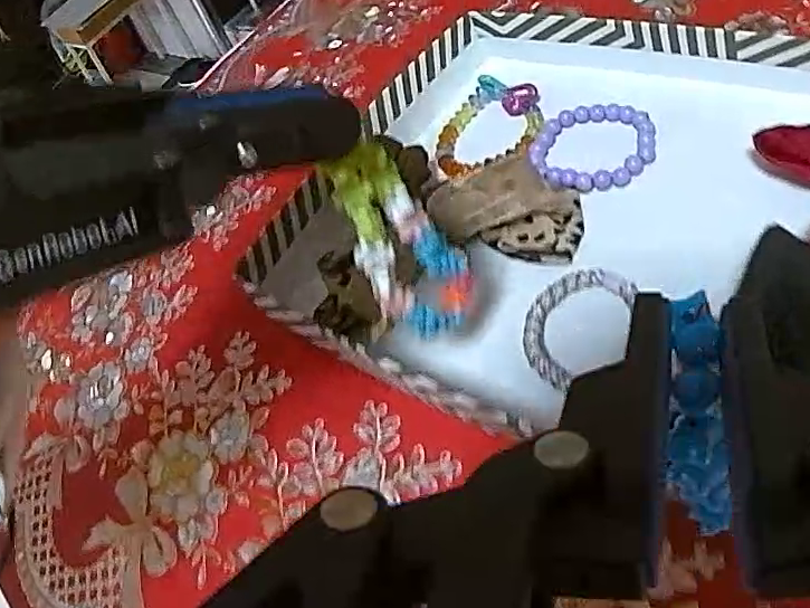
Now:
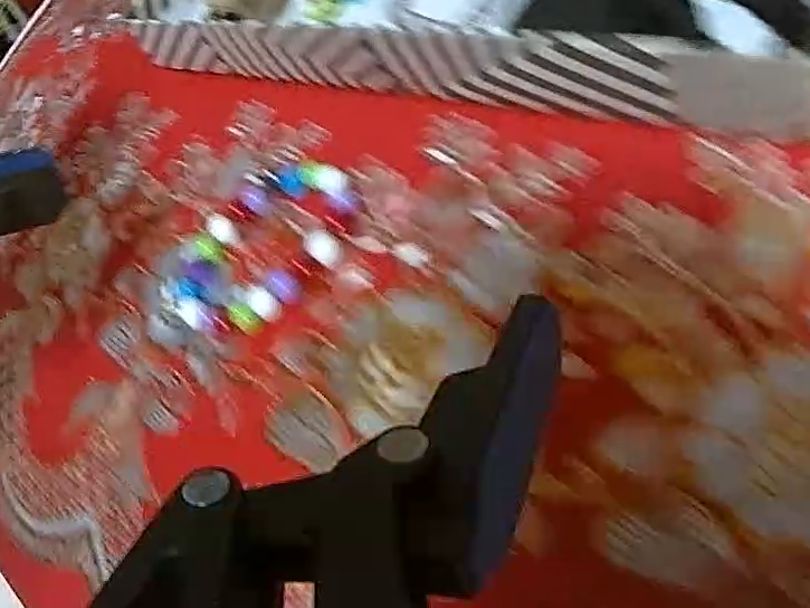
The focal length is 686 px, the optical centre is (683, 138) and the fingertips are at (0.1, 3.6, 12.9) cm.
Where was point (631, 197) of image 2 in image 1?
[761, 603]
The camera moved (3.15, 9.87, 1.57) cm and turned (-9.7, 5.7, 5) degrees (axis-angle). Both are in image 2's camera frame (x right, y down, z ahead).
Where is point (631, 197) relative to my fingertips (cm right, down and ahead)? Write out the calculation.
Same point in image 1: (761, 603)
Lens distortion: too large to triangulate
Estimated depth ≈ 19.3 cm
Right of the camera = (x - centre x) * depth / focal length = (631 - 683) * 19.3 / 686 = -1.5 cm
Down from the camera = (y - centre y) * depth / focal length = (197 - 138) * 19.3 / 686 = 1.7 cm
From the fingertips = (right, down, depth) - fingertips = (-1.5, 1.7, 19.3) - (0.1, 3.6, 12.9) = (-1.6, -1.9, 6.4) cm
If I closed now, would that point be between the fingertips? no
